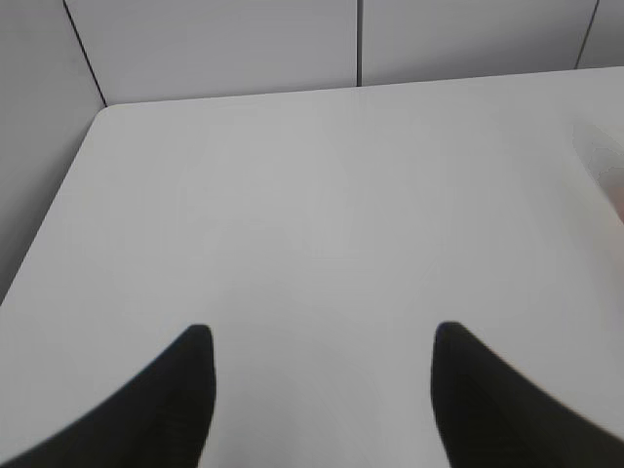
**Question:** I want to know how far the spot at (77,239) is from the camera. Answer in cm. Just the number.
**Answer:** 51.1

**Question:** Camera-to-spot at (608,19) range in cm? Just the number.
**Answer:** 67.8

**Question:** Need depth of the spot at (604,317) from the camera. Answer in cm. Just the number.
**Answer:** 40.6

